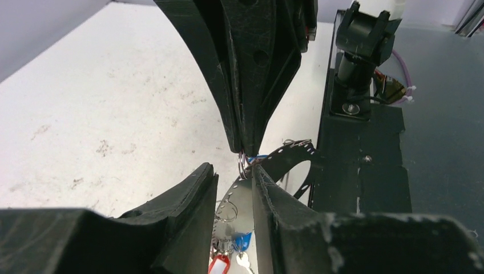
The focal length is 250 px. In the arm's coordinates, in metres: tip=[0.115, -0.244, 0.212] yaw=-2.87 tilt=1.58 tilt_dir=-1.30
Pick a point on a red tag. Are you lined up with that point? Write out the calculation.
Red tag: at (219, 261)
Spot straight below the gripper: (241, 257)
Gap right in the picture ≈ -0.026 m
Gap up in the picture ≈ -0.006 m
Picture right, in the arm's axes = (cos(yaw), sin(yaw)) = (cos(-2.87), sin(-2.87)) = (-0.963, -0.268)
Picture up, in the arm's axes = (-sin(yaw), cos(yaw)) = (0.268, -0.963)
Move = gap right · picture right + gap up · picture up = -0.026 · (-0.963, -0.268) + (-0.006) · (0.268, -0.963) = (0.023, 0.013) m
New position = tip + move = (0.115, -0.244) + (0.023, 0.013) = (0.138, -0.231) m
Length of the move = √(0.023² + 0.013²) = 0.026 m
Lined up (within 0.02 m)? 0.026 ≥ 0.02, so no
